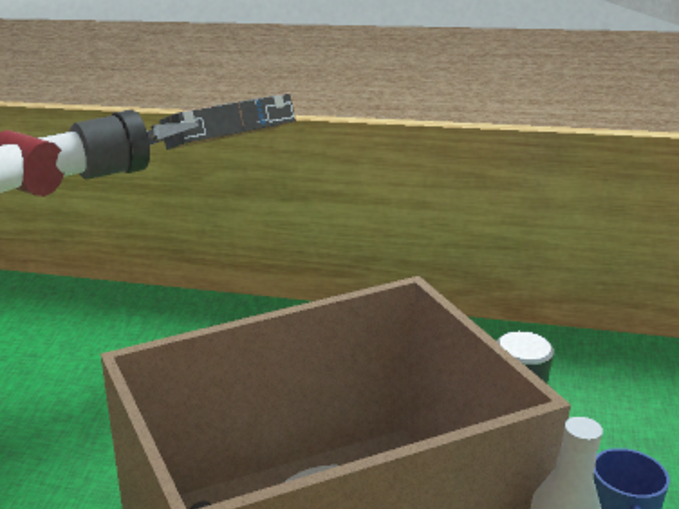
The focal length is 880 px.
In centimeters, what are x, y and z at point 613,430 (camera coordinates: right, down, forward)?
(33.8, 22.2, 115.1)

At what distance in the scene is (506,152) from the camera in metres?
1.292

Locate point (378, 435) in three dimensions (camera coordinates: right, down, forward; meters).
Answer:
(0.048, 0.229, 1.115)

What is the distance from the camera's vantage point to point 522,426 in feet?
2.694

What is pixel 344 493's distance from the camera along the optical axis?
2.470 ft

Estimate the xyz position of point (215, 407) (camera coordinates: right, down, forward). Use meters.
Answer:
(-0.138, 0.172, 0.971)

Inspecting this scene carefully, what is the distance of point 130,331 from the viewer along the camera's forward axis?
130.9 centimetres

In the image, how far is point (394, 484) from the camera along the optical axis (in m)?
0.778

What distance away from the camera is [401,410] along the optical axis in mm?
1114

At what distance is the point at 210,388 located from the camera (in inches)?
37.64

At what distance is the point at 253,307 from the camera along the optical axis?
4.519ft

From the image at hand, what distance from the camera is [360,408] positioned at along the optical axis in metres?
1.078
